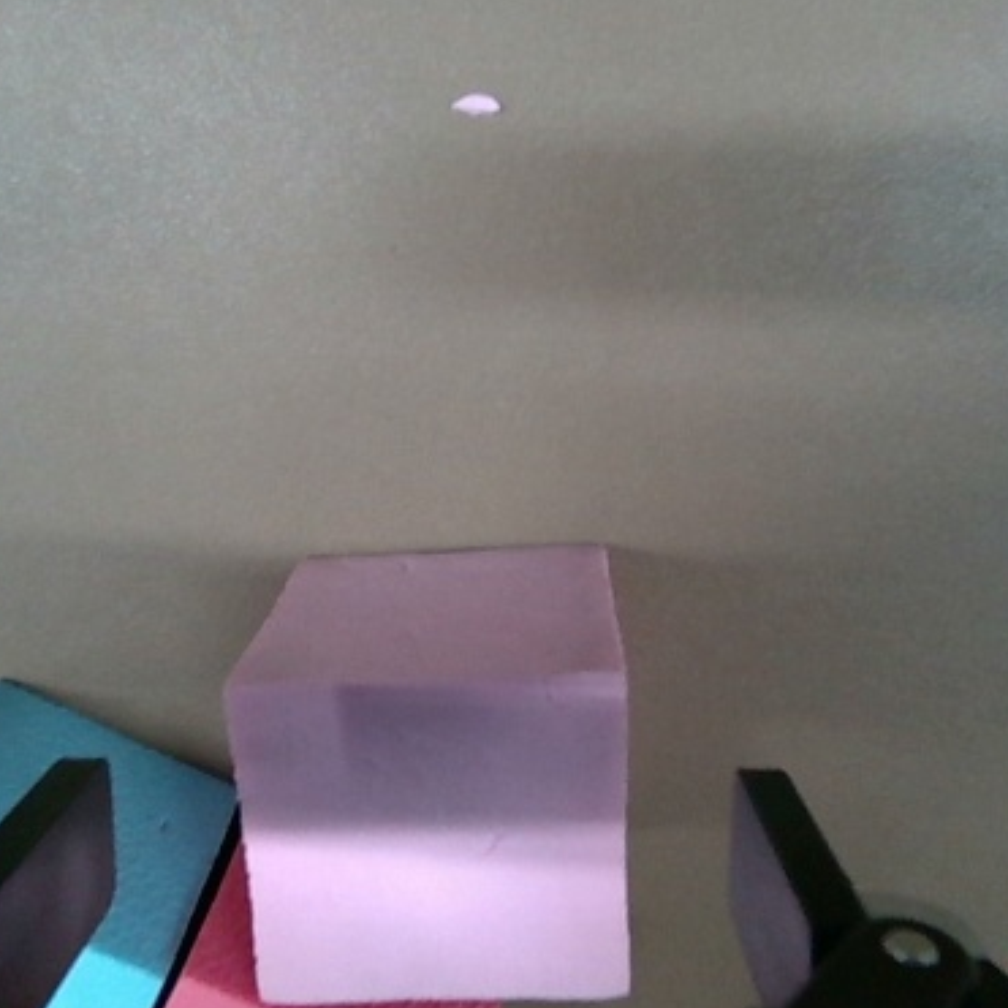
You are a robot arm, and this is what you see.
The real-world width of the pink block near (422, 699) is close to 6.1 cm.
